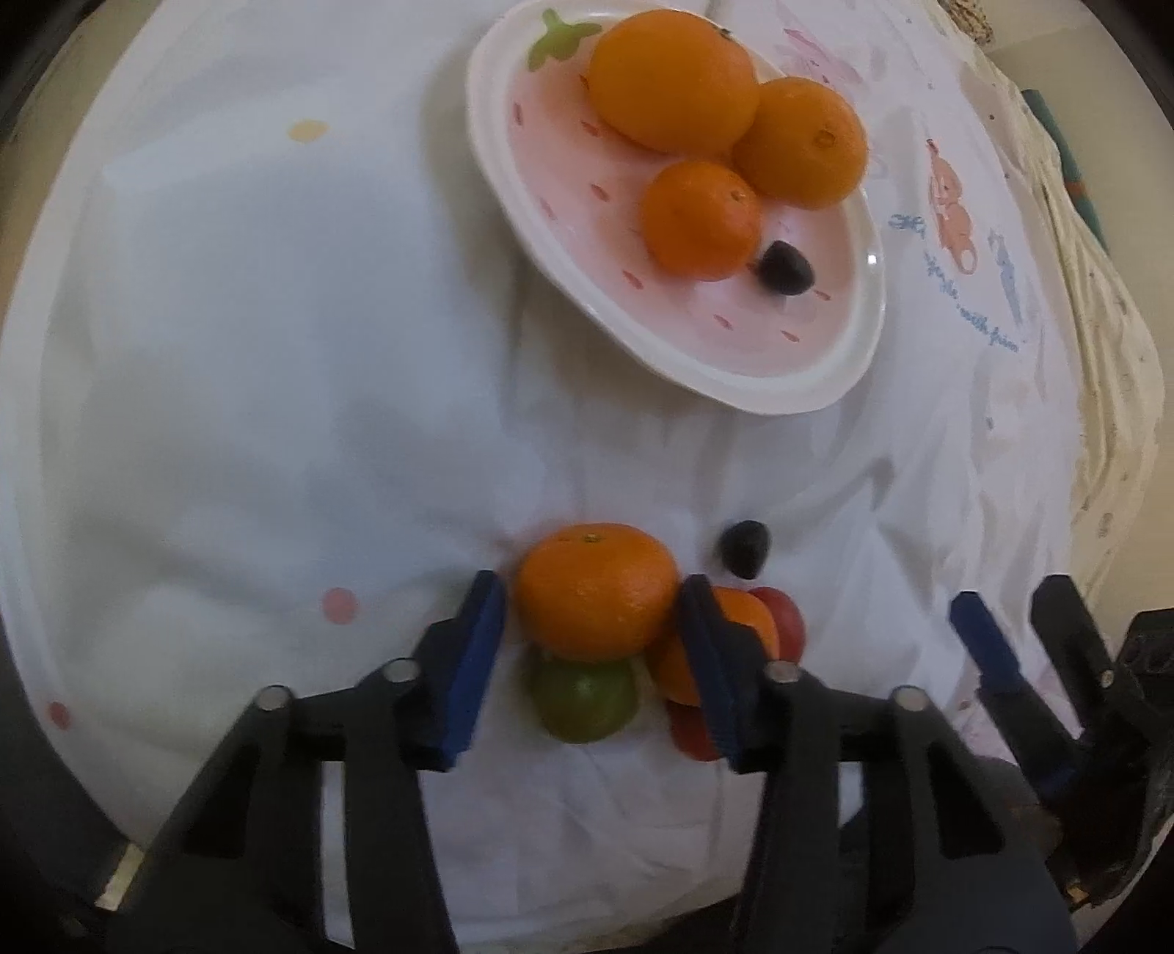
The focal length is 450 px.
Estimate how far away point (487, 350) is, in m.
0.116
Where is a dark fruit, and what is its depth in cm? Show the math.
Pixel: (745, 547)
Edge pixels: (733, 575), (752, 520)
Span in the image = √((752 − 733)² + (575 − 520)²) = 58 px
True span ≈ 2.1 cm
Depth = focal length × true span / span in the image = 450 × 2.1 / 58 = 16.3 cm
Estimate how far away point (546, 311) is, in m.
0.123
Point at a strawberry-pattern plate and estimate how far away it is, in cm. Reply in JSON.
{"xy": [866, 353], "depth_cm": 16.1}
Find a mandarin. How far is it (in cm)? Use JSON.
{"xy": [596, 589], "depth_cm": 10.6}
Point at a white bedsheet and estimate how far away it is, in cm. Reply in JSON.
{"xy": [257, 368], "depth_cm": 8.3}
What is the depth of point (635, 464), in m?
0.141
